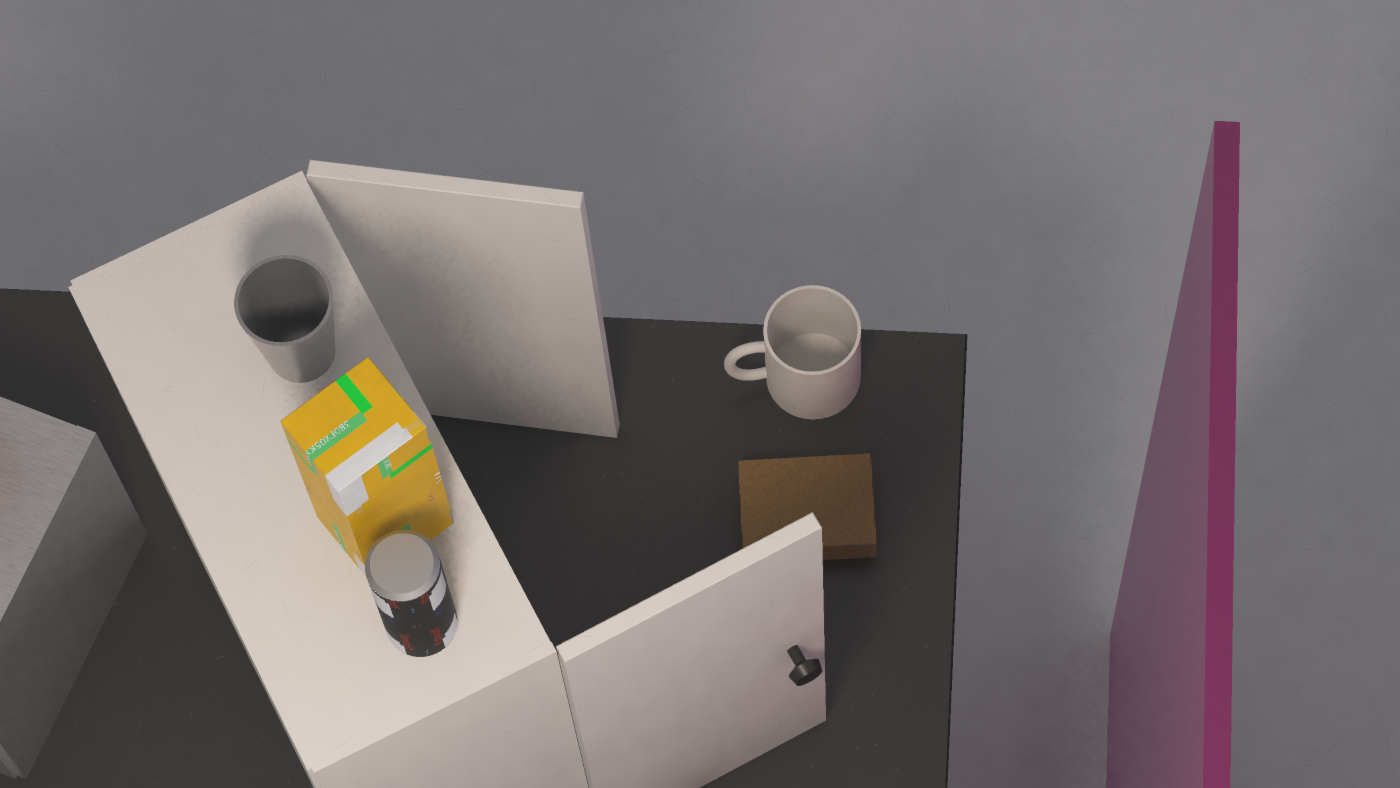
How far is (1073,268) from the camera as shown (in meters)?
4.255

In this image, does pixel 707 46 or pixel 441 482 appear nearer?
pixel 441 482

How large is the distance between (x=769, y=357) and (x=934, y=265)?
1.075 meters

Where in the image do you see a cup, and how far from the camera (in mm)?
(289,316), 2797 mm

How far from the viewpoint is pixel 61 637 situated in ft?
10.322

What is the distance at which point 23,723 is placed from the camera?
10.271 ft

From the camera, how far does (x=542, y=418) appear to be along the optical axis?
326.8 centimetres

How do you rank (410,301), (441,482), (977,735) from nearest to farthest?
(441,482) < (410,301) < (977,735)

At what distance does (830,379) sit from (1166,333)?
109.6cm

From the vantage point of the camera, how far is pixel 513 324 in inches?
121.13

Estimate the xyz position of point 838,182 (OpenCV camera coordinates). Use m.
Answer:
(0.161, -0.246, 4.308)

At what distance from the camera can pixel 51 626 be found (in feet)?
10.208

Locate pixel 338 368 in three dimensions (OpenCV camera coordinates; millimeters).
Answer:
(-273, -19, 2797)

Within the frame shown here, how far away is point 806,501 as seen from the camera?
322.0cm

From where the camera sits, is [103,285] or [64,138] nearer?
[103,285]

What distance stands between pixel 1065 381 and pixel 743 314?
37.6 centimetres

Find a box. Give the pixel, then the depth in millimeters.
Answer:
[367, 462], 2558 millimeters

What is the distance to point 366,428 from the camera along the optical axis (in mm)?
2568

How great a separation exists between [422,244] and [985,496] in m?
1.341
